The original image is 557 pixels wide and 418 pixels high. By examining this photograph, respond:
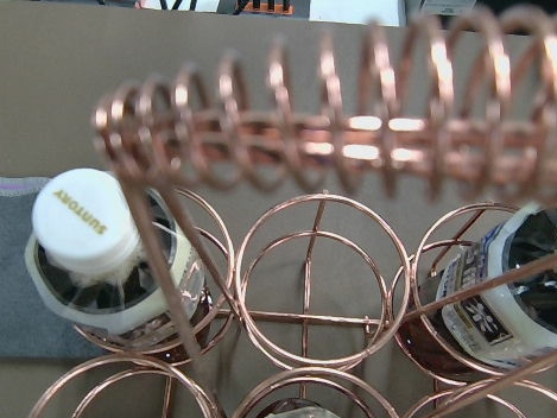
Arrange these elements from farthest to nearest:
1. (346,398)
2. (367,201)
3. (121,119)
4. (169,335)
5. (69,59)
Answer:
(69,59)
(367,201)
(346,398)
(169,335)
(121,119)

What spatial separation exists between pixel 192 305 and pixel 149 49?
0.872ft

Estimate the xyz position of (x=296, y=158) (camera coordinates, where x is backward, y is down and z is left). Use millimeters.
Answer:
(-69, -6, -2)

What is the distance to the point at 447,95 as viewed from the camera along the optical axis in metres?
0.07

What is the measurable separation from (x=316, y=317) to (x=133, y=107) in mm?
312

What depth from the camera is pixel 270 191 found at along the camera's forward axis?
0.41m

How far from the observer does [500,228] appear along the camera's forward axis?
21.0 centimetres

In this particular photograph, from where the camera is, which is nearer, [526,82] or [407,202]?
[407,202]

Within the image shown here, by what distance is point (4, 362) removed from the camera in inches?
13.96

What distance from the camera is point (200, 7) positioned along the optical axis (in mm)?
591

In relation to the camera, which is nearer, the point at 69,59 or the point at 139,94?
the point at 139,94

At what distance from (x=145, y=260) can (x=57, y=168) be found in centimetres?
24.6

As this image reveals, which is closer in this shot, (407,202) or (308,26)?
(407,202)

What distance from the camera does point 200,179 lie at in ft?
0.23

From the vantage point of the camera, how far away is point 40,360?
0.36 meters

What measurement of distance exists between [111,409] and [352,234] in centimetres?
20.1

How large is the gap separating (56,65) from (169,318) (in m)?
0.30

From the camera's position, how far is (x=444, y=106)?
6.8 centimetres

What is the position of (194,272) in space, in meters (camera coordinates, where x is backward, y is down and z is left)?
(-0.232, 0.027, 0.036)

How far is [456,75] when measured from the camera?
0.45 meters

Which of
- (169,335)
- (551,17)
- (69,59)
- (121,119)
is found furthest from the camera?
(551,17)

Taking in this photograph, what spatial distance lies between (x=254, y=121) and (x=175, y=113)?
0.01 m

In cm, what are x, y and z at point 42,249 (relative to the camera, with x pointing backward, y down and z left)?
(-19.8, 1.5, 8.5)
